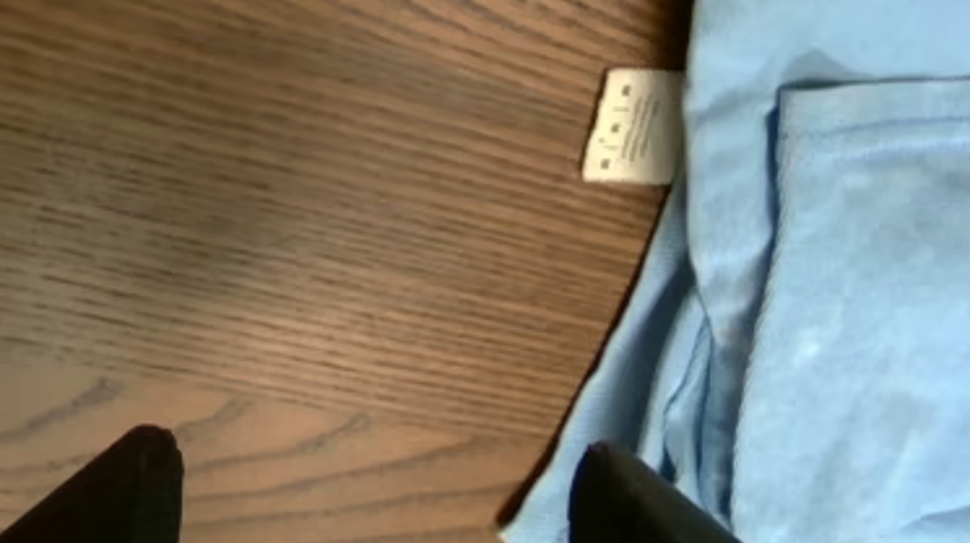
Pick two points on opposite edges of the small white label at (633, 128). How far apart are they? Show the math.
Real size ≈ 2.7 cm
Opposite edges: (630, 183), (638, 69)
Apparent size = √((638 - 630)² + (183 - 69)²) = 114 px
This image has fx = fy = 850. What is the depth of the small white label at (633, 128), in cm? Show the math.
Distance from the camera = focal length × real size / apparent size = 850 × 2.7 / 114 = 20.1 cm
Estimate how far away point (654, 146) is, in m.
0.191
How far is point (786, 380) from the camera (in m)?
0.193
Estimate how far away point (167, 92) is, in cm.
17.0
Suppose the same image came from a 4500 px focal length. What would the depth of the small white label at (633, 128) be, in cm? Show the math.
Distance from the camera = focal length × real size / apparent size = 4500 × 2.7 / 114 = 106.6 cm
